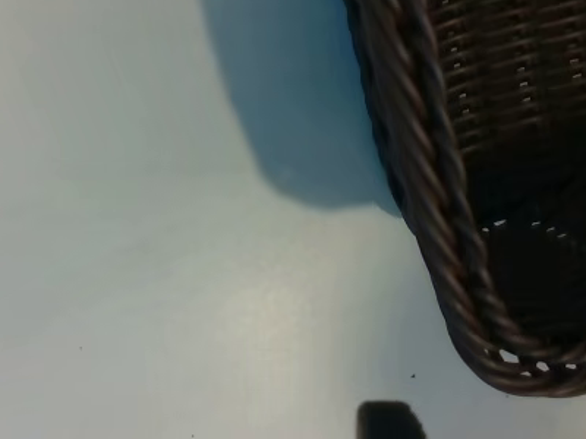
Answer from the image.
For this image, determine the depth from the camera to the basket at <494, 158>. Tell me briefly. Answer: It's roughly 0.294 m from the lens.
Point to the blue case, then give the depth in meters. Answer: I don't see any blue case in this image.
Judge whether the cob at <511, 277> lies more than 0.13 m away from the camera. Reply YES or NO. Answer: I don't see the cob anywhere in the frame.
